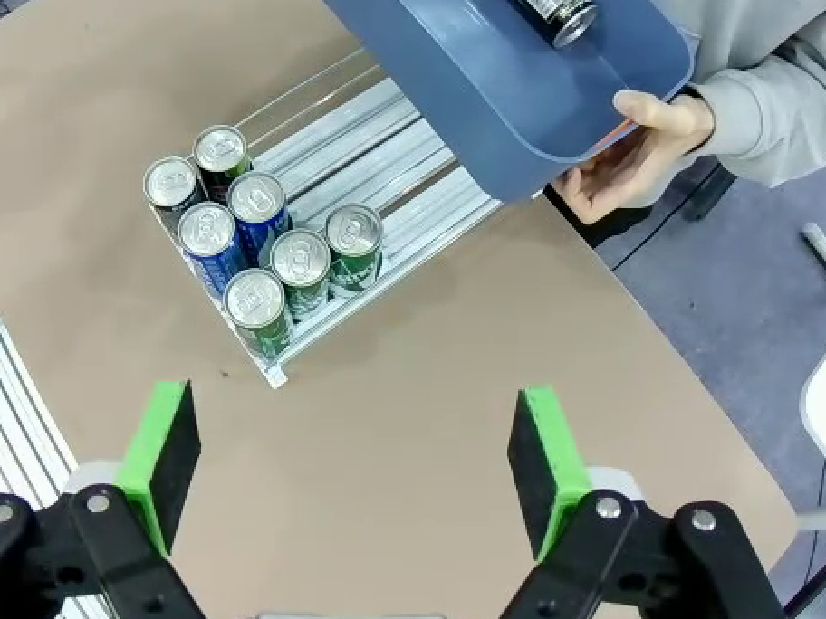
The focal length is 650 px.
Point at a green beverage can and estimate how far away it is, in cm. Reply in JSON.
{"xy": [254, 303], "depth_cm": 54.0}
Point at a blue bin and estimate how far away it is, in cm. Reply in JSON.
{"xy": [455, 26], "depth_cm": 54.3}
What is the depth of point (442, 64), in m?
0.438
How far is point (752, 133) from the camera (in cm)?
45.7
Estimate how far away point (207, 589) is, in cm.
56.9
